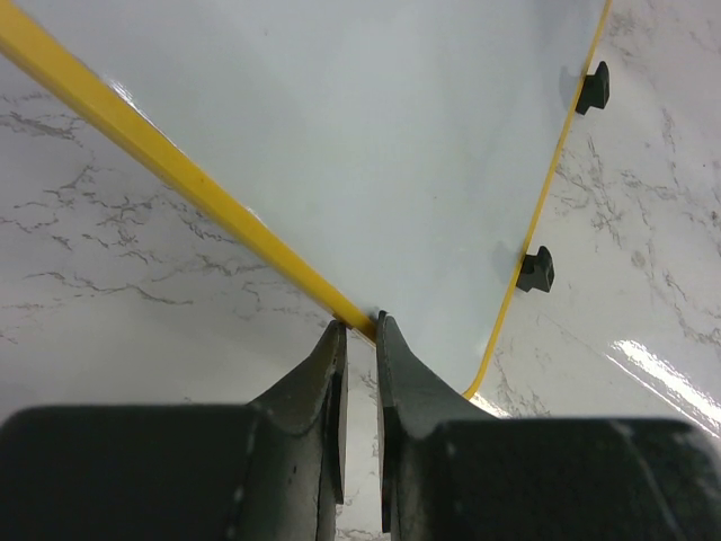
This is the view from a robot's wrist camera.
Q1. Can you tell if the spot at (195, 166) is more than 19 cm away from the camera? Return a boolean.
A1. False

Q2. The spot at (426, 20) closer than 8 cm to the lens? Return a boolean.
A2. False

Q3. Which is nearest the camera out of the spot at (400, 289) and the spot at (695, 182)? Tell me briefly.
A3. Going with the spot at (400, 289).

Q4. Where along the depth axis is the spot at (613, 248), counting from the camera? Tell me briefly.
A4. It's about 30.8 cm away.

